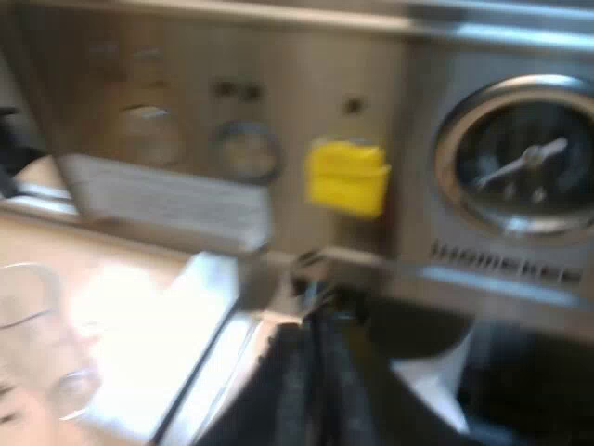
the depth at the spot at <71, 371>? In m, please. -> 0.40
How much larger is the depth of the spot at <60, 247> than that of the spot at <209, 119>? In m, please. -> 0.40
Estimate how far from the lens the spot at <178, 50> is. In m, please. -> 0.14
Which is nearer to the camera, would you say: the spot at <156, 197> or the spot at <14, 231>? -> spot at <156, 197>
